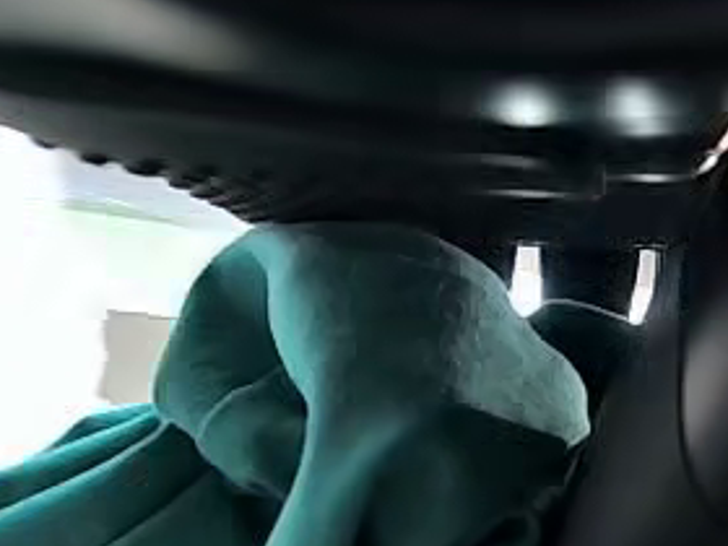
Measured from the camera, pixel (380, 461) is 7.1 cm away.
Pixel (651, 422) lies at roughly 5.8 cm from the camera.
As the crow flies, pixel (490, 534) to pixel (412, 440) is 1.2 cm.
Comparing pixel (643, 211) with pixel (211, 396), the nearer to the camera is pixel (643, 211).
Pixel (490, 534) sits 7.2 cm from the camera.
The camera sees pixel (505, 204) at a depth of 7.3 cm.
